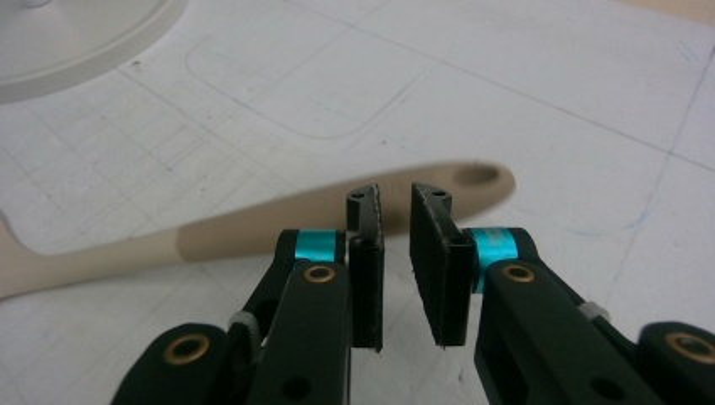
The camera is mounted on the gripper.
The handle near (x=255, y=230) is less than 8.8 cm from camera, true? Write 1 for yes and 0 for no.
0
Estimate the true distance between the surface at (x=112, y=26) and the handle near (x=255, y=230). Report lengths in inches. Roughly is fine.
8 in
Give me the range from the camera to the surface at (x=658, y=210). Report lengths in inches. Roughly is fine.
6 in
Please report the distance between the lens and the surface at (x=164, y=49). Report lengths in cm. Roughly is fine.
25 cm
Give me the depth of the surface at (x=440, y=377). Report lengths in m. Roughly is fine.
0.13 m
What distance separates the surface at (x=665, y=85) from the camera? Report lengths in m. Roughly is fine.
0.21 m
